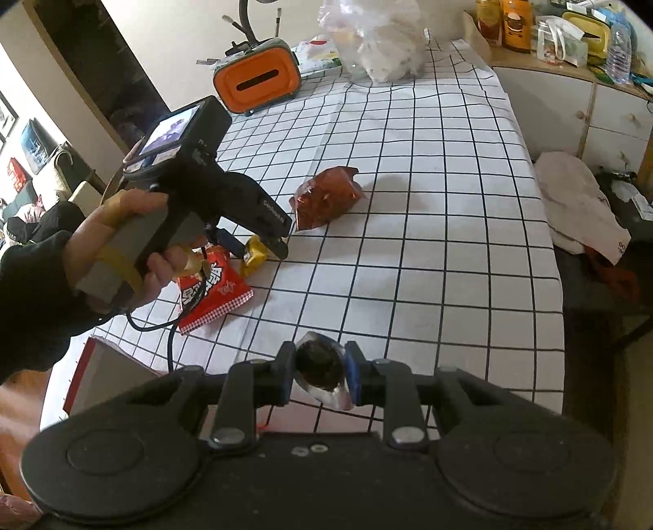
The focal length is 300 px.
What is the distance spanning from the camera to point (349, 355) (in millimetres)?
110

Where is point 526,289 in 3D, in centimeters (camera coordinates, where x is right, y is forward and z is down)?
(20.2, 24.9, 1.2)

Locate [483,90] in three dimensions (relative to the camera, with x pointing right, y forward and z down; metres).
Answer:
(0.312, 0.439, -0.357)

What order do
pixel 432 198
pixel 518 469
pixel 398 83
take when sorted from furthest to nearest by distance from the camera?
1. pixel 398 83
2. pixel 432 198
3. pixel 518 469

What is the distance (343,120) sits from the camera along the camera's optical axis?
1.633ft

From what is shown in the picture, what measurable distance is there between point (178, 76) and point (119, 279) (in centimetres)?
120.8

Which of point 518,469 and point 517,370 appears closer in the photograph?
point 518,469

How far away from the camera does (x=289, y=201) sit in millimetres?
407

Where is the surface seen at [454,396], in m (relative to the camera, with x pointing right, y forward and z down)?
(0.036, 0.072, 0.032)

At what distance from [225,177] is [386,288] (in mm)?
186

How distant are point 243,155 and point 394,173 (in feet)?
0.99

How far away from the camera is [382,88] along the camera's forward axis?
533mm

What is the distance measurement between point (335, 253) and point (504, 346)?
0.674 feet

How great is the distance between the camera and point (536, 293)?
0.24 meters

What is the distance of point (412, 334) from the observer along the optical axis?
26.7 centimetres

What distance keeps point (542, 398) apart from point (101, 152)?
2490 millimetres

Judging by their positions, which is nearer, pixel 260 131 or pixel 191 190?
pixel 191 190

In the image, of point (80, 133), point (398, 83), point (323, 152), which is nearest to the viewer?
point (323, 152)

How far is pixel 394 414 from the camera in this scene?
0.214 feet

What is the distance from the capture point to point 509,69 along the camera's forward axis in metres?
0.46

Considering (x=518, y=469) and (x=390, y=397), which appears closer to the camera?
(x=518, y=469)

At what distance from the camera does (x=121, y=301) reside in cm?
20.8

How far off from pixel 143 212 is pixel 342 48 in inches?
21.51
